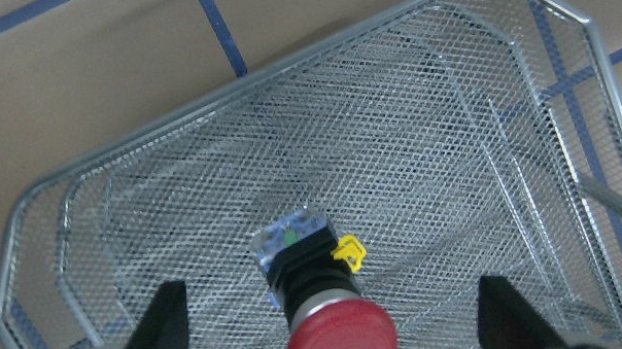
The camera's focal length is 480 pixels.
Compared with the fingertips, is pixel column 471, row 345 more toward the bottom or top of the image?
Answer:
Pixel column 471, row 345 is closer to the bottom edge than the fingertips.
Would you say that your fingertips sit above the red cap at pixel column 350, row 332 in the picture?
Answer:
Yes.
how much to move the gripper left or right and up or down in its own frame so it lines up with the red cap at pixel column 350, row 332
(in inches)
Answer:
Move 0.5 in to the right and 1.5 in down.
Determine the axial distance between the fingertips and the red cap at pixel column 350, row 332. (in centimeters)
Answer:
That'd be 4.1 cm.
